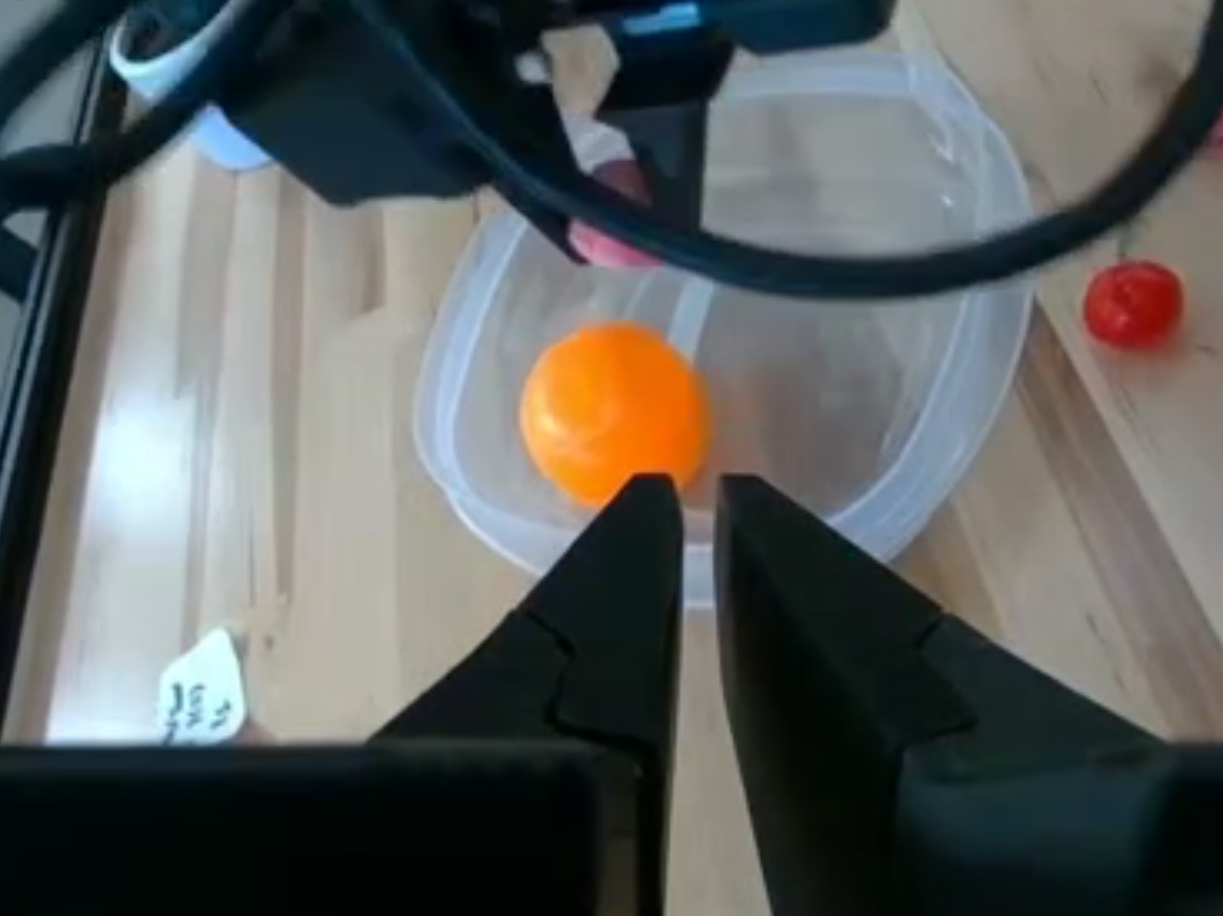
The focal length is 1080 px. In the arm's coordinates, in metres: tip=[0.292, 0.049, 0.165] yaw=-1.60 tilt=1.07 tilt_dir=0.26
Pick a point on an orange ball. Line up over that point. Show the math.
Orange ball: at (611, 411)
Going straight down, the gripper lands at: (1035, 858)
Error right in the picture ≈ -0.078 m
Error up in the picture ≈ 0.114 m
Picture right, in the arm's axes = (cos(yaw), sin(yaw)) = (cos(-1.60), sin(-1.60)) = (-0.029, -1.000)
Picture up, in the arm's axes = (-sin(yaw), cos(yaw)) = (1.000, -0.029)
Move = error right × picture right + error up × picture up = -0.078 × (-0.029, -1.000) + 0.114 × (1.000, -0.029) = (0.116, 0.075) m
Goal = tip + move = (0.292, 0.049) + (0.116, 0.075) = (0.408, 0.124) m
Length of the move = √(0.116² + 0.075²) = 0.138 m
Lined up before moving (within 0.02 m)? 0.138 ≥ 0.02, so no
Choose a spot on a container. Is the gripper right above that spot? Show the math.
Container: at (861, 161)
Going straight down, the gripper lands at: (1035, 858)
Error right in the picture ≈ -0.006 m
Error up in the picture ≈ 0.211 m
Picture right, in the arm's axes = (cos(yaw), sin(yaw)) = (cos(-1.60), sin(-1.60)) = (-0.029, -1.000)
Picture up, in the arm's axes = (-sin(yaw), cos(yaw)) = (1.000, -0.029)
Move = error right × picture right + error up × picture up = -0.006 × (-0.029, -1.000) + 0.211 × (1.000, -0.029) = (0.211, 0.000) m
Goal = tip + move = (0.292, 0.049) + (0.211, 0.000) = (0.503, 0.049) m
Length of the move = √(0.211² + 0.000²) = 0.211 m
Lined up (within 0.02 m)? 0.211 ≥ 0.02, so no
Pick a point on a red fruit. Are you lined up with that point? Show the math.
Red fruit: at (1134, 294)
Going straight down, the gripper lands at: (1035, 858)
Error right in the picture ≈ 0.055 m
Error up in the picture ≈ 0.124 m
Picture right, in the arm's axes = (cos(yaw), sin(yaw)) = (cos(-1.60), sin(-1.60)) = (-0.029, -1.000)
Picture up, in the arm's axes = (-sin(yaw), cos(yaw)) = (1.000, -0.029)
Move = error right × picture right + error up × picture up = 0.055 × (-0.029, -1.000) + 0.124 × (1.000, -0.029) = (0.122, -0.059) m
Goal = tip + move = (0.292, 0.049) + (0.122, -0.059) = (0.414, -0.010) m
Length of the move = √(0.122² + (-0.059)²) = 0.136 m
Lined up (within 0.02 m)? 0.136 ≥ 0.02, so no
